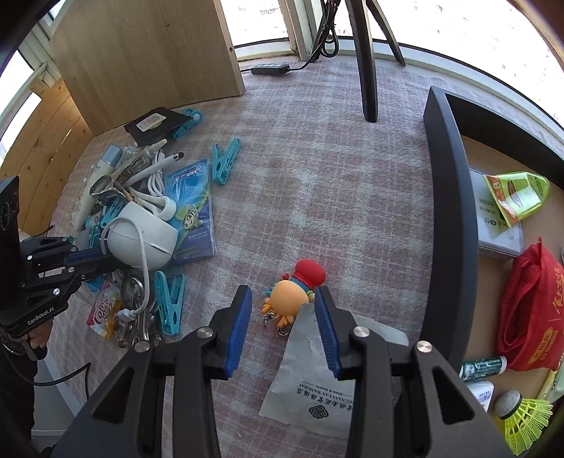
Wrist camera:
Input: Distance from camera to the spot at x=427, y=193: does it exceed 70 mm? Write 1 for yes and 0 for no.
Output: 1
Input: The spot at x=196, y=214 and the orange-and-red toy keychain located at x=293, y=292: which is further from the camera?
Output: the spot at x=196, y=214
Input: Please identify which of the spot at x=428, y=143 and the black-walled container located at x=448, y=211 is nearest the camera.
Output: the black-walled container located at x=448, y=211
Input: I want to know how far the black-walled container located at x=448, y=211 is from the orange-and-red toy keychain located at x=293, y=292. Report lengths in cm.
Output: 12.2 cm
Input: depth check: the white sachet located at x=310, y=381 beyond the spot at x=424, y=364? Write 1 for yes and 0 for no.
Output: 1
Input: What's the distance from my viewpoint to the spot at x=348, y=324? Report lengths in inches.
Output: 3.3 in
